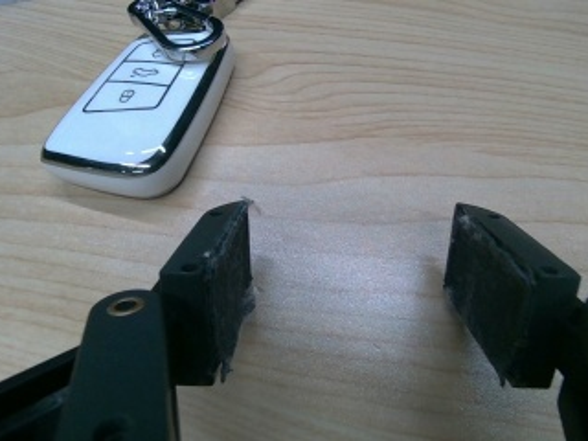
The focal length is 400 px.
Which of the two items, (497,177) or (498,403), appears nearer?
(498,403)

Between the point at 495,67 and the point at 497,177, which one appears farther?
the point at 495,67

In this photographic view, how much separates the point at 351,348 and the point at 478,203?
0.194 feet

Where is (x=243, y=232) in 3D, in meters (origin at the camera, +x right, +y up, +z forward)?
(-0.011, -0.003, 0.089)

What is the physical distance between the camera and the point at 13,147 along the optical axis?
135 millimetres

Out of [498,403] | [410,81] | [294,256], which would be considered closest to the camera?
[498,403]

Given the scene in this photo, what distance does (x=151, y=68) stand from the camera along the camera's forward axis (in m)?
0.128

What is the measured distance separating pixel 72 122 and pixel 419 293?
10.9 centimetres

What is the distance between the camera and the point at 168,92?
12.1 cm

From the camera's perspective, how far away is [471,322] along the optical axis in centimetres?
8.5

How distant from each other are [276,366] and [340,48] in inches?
4.70

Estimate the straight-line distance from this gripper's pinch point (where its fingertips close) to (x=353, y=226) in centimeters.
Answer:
0.7

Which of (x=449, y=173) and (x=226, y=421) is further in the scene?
(x=449, y=173)

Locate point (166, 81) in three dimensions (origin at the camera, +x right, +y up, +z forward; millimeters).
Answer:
(-39, 42, 124)

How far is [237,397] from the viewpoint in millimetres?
94

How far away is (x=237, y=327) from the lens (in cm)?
9.7

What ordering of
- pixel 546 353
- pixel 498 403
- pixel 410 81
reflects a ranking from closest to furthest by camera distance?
pixel 546 353, pixel 498 403, pixel 410 81

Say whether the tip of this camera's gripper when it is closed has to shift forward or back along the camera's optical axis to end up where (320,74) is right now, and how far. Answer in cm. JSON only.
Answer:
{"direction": "forward", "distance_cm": 3.6}

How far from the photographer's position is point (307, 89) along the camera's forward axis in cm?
14.4

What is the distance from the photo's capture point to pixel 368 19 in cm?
16.3

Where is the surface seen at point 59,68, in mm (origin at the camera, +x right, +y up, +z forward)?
(-88, 57, 154)

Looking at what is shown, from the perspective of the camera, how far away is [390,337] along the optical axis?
100 mm

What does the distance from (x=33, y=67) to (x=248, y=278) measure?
0.122 meters

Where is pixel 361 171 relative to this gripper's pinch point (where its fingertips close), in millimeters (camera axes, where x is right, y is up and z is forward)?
(6, 22, 14)

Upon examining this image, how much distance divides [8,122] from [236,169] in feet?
0.270

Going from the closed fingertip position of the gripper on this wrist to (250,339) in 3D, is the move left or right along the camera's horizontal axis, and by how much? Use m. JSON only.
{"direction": "left", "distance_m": 0.026}

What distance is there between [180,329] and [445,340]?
6.6 centimetres
